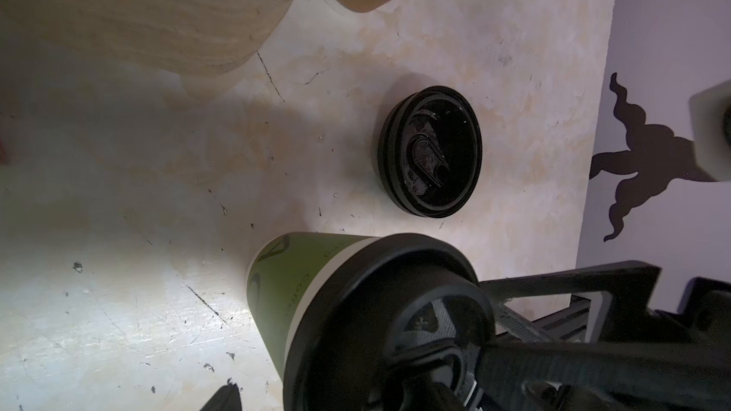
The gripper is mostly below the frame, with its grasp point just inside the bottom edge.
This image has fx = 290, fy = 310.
Tell me which way, left or right, the TCP should go for the loose black lid.
right
I need the approach-axis distance from the fingertips to the loose black lid.
18 cm
